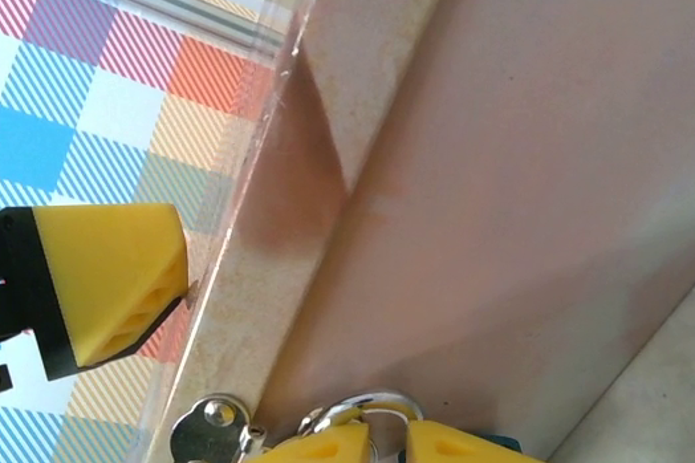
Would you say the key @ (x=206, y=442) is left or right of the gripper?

left

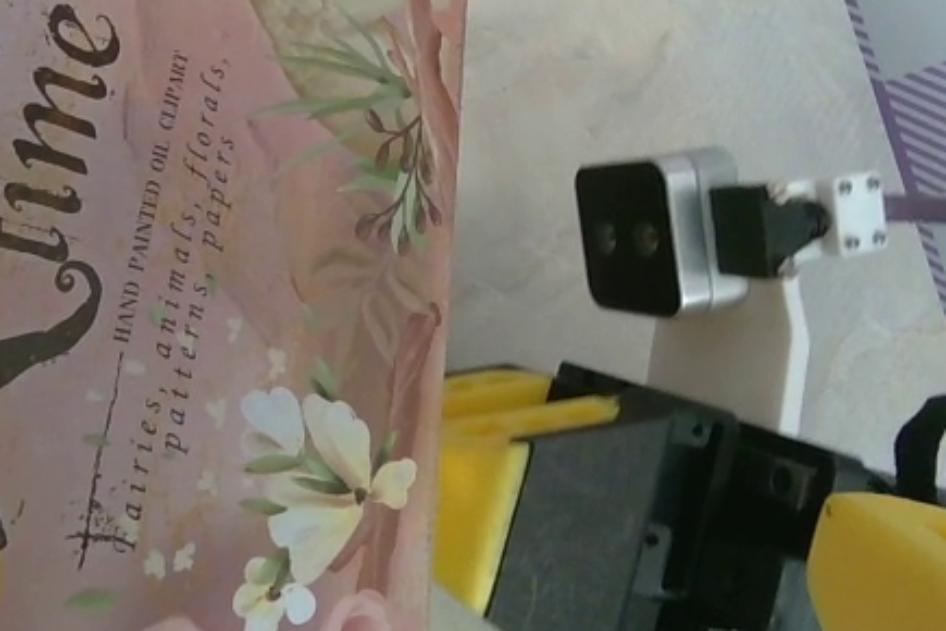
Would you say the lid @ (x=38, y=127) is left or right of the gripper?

left

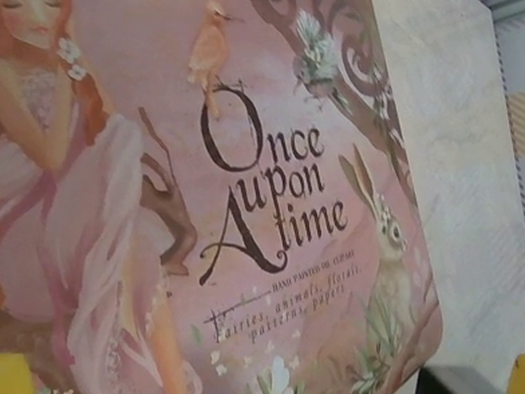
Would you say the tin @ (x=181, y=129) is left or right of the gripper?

left

